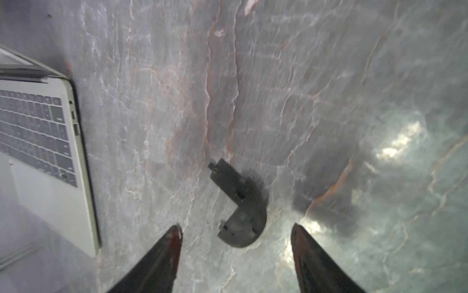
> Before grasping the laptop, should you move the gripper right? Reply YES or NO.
NO
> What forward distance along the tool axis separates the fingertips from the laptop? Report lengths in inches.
5.0
